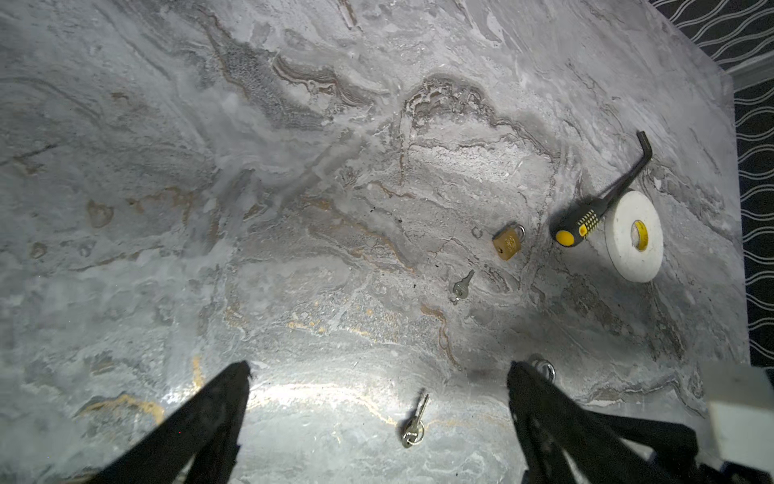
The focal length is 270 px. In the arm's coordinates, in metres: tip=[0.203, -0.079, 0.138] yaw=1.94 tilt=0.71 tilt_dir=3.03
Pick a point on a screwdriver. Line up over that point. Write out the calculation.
Screwdriver: at (576, 226)
Spot straight below the gripper: (316, 320)
Error right in the picture: about 0.280 m
Error up in the picture: about 0.081 m
Picture right, in the arm's axes = (cos(yaw), sin(yaw)) = (cos(1.94), sin(1.94)) = (-0.361, 0.933)
Picture up, in the arm's axes = (-sin(yaw), cos(yaw)) = (-0.933, -0.361)
Move = error right * picture right + error up * picture up = 0.280 * (-0.361, 0.933) + 0.081 * (-0.933, -0.361) = (-0.177, 0.232) m
Goal = tip + move = (0.203, -0.079) + (-0.177, 0.232) = (0.026, 0.153) m
Length of the move = sqrt((-0.177)^2 + 0.232^2) = 0.292 m
Lined up already (within 0.02 m)? 0.292 >= 0.02, so no
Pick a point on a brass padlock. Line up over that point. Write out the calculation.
Brass padlock: at (506, 240)
Spot straight below the gripper: (316, 320)
Error right in the picture: about 0.191 m
Error up in the picture: about 0.064 m
Picture right, in the arm's axes = (cos(yaw), sin(yaw)) = (cos(1.94), sin(1.94)) = (-0.361, 0.933)
Picture up, in the arm's axes = (-sin(yaw), cos(yaw)) = (-0.933, -0.361)
Move = error right * picture right + error up * picture up = 0.191 * (-0.361, 0.933) + 0.064 * (-0.933, -0.361) = (-0.129, 0.155) m
Goal = tip + move = (0.203, -0.079) + (-0.129, 0.155) = (0.074, 0.076) m
Length of the move = sqrt((-0.129)^2 + 0.155^2) = 0.202 m
Lined up already (within 0.02 m)? 0.202 >= 0.02, so no
